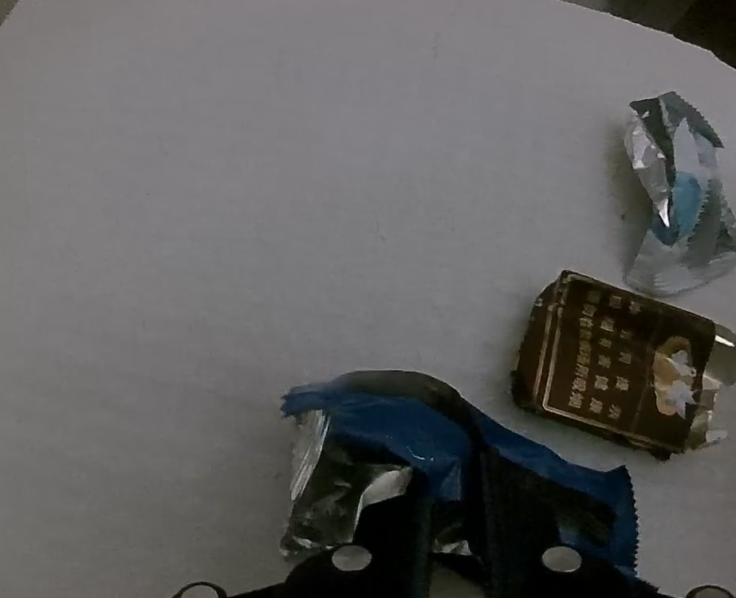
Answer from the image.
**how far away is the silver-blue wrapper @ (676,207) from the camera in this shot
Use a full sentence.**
The camera is separated from the silver-blue wrapper @ (676,207) by 0.159 metres.

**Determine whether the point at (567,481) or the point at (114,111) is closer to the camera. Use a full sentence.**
Comparing the point at (567,481) with the point at (114,111), the nearer to the camera is the point at (567,481).

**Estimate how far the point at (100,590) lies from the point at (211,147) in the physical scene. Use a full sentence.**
distance from the point at (211,147) to the point at (100,590) is roughly 0.162 metres

